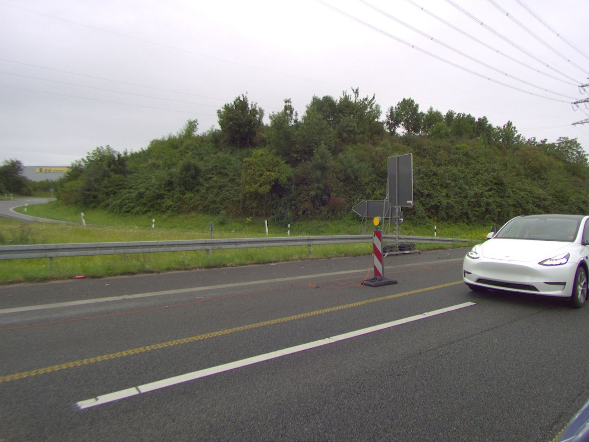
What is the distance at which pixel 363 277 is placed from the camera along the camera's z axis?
8.80m

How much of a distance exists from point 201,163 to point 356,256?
3325 centimetres

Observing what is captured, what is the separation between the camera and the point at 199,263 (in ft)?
34.9

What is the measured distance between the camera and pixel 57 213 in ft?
143

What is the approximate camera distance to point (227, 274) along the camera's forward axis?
31.0ft

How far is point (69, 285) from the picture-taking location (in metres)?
7.80

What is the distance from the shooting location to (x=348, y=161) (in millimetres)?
35376

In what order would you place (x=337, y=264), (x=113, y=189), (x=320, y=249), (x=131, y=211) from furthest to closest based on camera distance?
(x=113, y=189) → (x=131, y=211) → (x=320, y=249) → (x=337, y=264)

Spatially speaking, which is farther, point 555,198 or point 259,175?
point 555,198

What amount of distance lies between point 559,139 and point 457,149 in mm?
39470

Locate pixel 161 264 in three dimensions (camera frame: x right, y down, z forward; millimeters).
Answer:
(-3738, 1169, 10467)

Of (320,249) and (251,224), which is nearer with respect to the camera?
(320,249)

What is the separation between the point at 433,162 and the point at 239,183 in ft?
71.7

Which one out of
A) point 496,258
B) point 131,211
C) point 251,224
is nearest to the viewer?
point 496,258

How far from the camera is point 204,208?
118 ft

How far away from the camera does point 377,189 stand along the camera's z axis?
114ft

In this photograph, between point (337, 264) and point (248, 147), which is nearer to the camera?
point (337, 264)

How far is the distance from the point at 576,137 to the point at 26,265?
88401mm

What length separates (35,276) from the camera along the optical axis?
8598 millimetres

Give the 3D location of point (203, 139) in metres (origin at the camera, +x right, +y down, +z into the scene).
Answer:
(-12.08, -10.34, 48.69)

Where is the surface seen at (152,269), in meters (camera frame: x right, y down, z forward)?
(-3.77, 1.23, 9.90)

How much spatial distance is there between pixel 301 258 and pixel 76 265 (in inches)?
264

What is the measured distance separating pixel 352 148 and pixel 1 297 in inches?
1247
